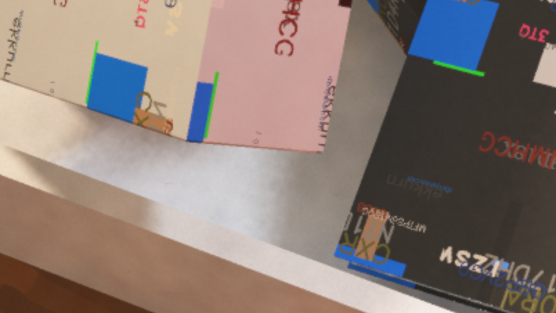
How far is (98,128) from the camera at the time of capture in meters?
0.728

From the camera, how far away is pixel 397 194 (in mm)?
654

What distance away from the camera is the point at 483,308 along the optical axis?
0.650 m

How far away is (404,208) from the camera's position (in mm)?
652

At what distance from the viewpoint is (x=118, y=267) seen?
0.663m

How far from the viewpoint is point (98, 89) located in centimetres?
57.2

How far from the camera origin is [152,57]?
0.551 meters
